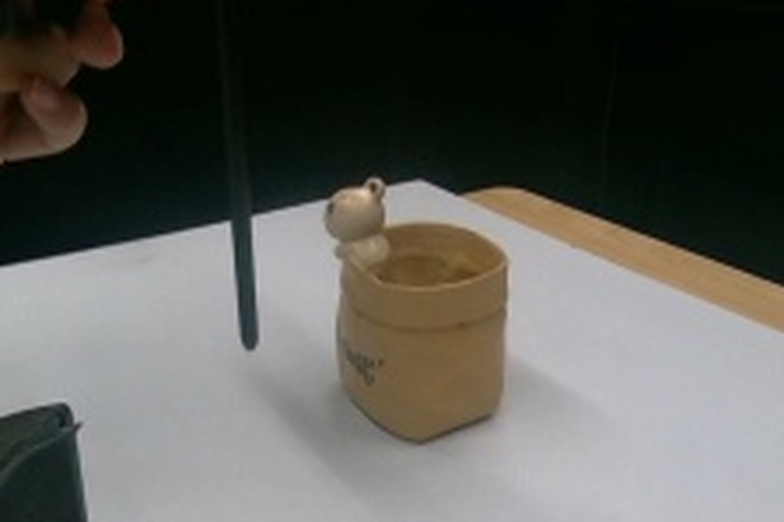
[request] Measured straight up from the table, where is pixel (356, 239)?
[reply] Around 0.084 meters.
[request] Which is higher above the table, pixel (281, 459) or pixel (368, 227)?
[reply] Pixel (368, 227).
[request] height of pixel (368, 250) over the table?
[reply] Around 0.080 meters.
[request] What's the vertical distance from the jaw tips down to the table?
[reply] Around 0.138 meters.
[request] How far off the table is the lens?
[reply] Around 0.200 meters.
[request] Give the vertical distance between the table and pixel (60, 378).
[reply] Around 0.000 meters.
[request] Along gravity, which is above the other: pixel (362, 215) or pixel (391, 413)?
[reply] Pixel (362, 215).
